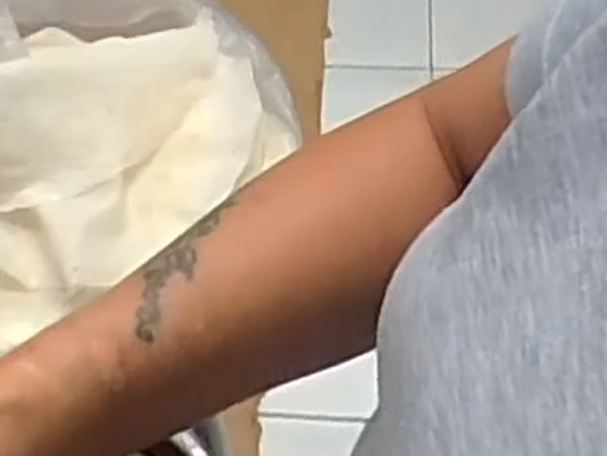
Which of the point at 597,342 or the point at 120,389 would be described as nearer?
the point at 597,342

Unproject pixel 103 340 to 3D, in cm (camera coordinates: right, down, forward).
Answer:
(-6.3, 3.5, 32.1)

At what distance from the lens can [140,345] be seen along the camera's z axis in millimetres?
325

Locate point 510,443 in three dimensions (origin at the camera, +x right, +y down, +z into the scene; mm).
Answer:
(48, 50, 245)

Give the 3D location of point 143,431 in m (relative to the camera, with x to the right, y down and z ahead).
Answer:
(-0.053, 0.067, 0.341)

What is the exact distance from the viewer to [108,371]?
0.318m

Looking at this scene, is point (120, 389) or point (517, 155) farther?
point (120, 389)

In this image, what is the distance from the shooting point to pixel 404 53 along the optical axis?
2.062 meters

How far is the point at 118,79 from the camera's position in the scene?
55.6cm

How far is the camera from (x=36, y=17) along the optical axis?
0.639m

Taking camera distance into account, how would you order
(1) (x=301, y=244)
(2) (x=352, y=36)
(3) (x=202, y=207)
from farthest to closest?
(2) (x=352, y=36), (3) (x=202, y=207), (1) (x=301, y=244)

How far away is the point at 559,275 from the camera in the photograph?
0.253 m

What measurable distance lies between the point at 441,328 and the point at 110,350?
110 millimetres

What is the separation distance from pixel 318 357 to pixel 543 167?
0.150 metres

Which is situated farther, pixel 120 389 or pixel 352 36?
pixel 352 36

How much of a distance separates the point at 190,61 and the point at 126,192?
0.313ft

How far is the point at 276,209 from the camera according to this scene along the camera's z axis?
14.32 inches

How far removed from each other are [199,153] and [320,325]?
0.682ft

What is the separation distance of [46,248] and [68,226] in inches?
0.74

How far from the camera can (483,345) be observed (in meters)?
0.259

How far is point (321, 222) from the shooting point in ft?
1.172

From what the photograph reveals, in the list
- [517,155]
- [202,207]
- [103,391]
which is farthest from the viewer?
[202,207]
